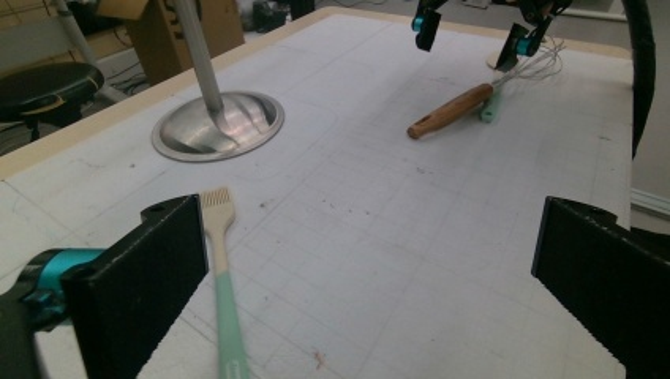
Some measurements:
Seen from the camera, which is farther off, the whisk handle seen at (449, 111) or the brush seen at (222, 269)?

whisk handle

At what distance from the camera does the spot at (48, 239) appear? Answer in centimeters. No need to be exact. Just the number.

27

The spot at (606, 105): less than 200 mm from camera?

no

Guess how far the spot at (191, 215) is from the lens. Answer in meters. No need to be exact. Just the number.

0.09

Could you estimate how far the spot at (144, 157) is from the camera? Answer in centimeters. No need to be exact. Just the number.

35

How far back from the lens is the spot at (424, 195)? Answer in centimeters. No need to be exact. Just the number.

30

